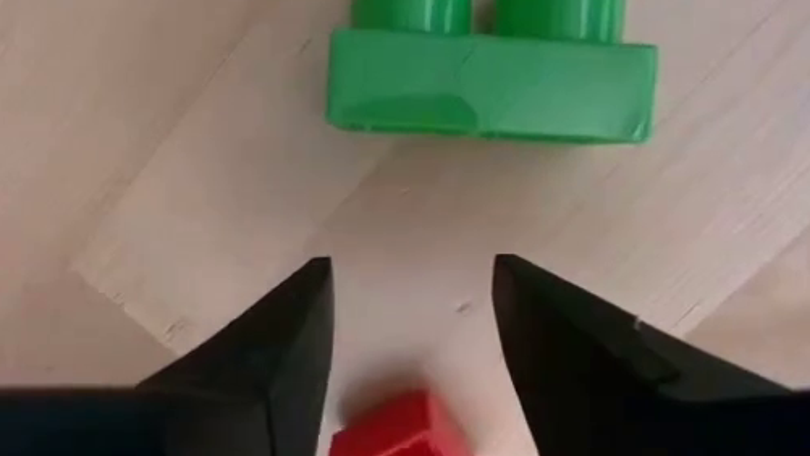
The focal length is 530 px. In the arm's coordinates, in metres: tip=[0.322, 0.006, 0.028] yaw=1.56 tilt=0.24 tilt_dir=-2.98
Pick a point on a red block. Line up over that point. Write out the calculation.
Red block: pixel (401, 448)
Going straight down, the gripper lands at: (390, 250)
Offset right in the image ≈ 0.003 m
Offset up in the image ≈ -0.047 m
Image right, in the arm's axes = (cos(yaw), sin(yaw)) = (cos(1.56), sin(1.56)) = (0.011, 1.000)
Image up, in the arm's axes = (-sin(yaw), cos(yaw)) = (-1.000, 0.011)
Move = offset right × image right + offset up × image up = 0.003 × (0.011, 1.000) + (-0.047) × (-1.000, 0.011) = (0.047, 0.002) m
Target = tip + move = (0.322, 0.006) + (0.047, 0.002) = (0.369, 0.008) m
Length of the move = √(0.047² + 0.002²) = 0.047 m
Lined up before moving (within 0.02 m)? 0.047 ≥ 0.02, so no
